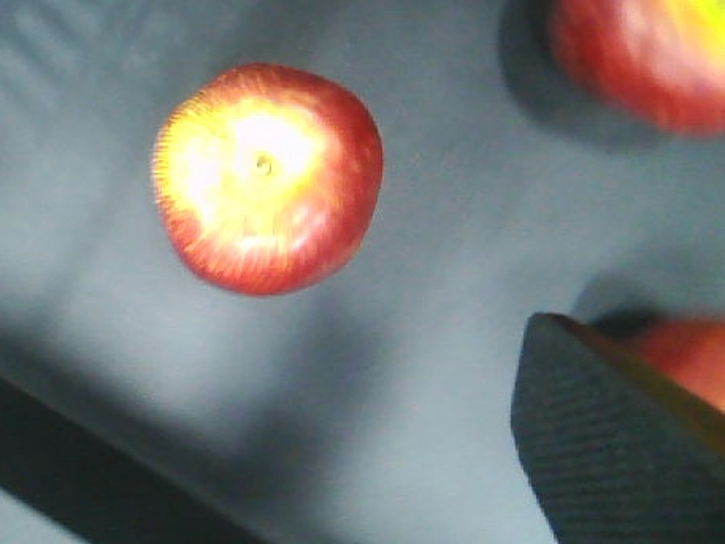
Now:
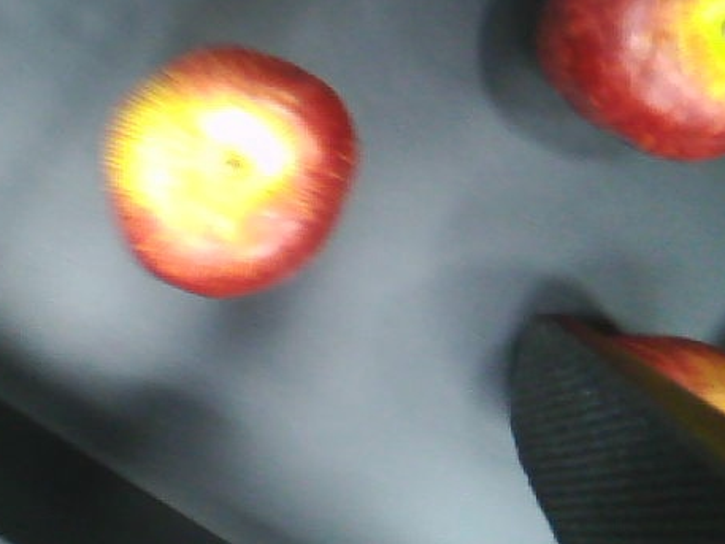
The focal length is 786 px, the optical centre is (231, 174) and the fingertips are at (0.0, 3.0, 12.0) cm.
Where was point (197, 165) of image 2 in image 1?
[231, 168]
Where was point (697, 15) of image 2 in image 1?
out of view
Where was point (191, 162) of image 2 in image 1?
[225, 166]
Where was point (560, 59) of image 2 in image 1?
[569, 51]
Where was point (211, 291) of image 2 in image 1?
[255, 288]
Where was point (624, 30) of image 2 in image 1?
[620, 11]
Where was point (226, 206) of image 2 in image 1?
[260, 205]
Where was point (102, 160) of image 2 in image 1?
[151, 176]
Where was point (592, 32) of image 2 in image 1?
[591, 18]
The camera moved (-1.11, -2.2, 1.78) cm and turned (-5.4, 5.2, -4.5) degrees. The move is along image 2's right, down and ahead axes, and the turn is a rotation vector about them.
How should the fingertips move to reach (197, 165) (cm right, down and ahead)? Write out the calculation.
In image 1: (231, 168)
Lens distortion: small
With the camera's turn undone = (231, 168) rotated by (5.4, -5.2, 4.5) degrees = (163, 91)
Disparity in y = 91 - 165 = -74 px
Pixels from centre = 91 - 174 = -83 px
Depth = (focal length * move down - pixels from centre * move ahead) / disparity = (786 * (-2.2) - (-83) * 1.78) / (-74) = (-1729.2 - (-147.74)) / (-74) = -1581.46 / (-74) = 21.4 cm
Right of the camera = (x - centre x) * depth / focal length = (197 - 231) * 21.4 / 786 = -0.9 cm
Down from the camera = (y - centre y) * depth / focal length = (165 - 174) * 21.4 / 786 = -0.2 cm
From the fingertips = (right, down, depth) - fingertips = (-0.9, -0.2, 21.4) - (0.0, 3.0, 12.0) = (-0.9, -3.2, 9.4) cm
Would the fingertips close on that exact spot? no
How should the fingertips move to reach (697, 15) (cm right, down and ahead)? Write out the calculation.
In image 1: out of view, so can't triangulate
Estimated depth ≈ 21.6 cm
Right of the camera ≈ 12.6 cm
Down from the camera ≈ -4.3 cm
From the fingertips = (right, down, depth) - fingertips = (12.6, -4.3, 21.6) - (0.0, 3.0, 12.0) = (12.6, -7.3, 9.6) cm
Would the fingertips close on that exact spot? no
